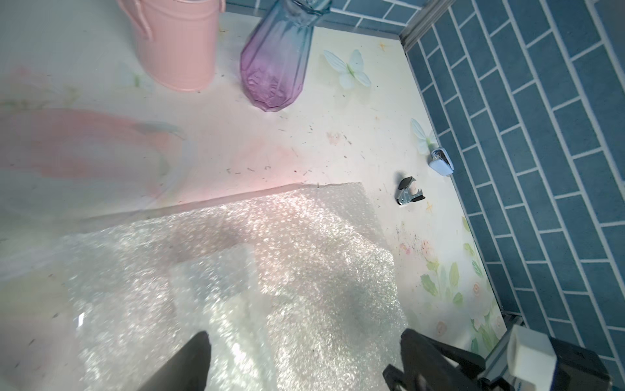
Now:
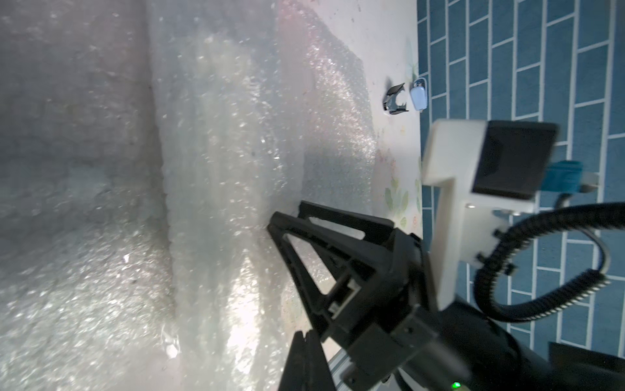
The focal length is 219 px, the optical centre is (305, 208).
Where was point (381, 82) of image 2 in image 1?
[390, 181]
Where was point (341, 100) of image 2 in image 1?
[344, 234]
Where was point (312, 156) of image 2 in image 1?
[327, 295]
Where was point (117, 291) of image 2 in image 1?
out of view
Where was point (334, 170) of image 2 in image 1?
[352, 295]
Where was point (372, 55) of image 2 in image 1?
[372, 168]
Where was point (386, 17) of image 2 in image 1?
[380, 125]
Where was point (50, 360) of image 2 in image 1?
out of view
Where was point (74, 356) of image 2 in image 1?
out of view
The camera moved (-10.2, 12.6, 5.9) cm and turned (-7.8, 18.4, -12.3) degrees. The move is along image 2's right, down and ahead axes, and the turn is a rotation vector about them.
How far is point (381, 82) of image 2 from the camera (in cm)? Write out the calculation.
Match in image 1: (390, 181)
Lens distortion: small, but non-square pixels can throw off triangulation
Depth ~ 39.6 cm
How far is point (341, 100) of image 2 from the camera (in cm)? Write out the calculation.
Match in image 1: (344, 234)
Lens distortion: small, but non-square pixels can throw off triangulation
Depth ~ 30.1 cm
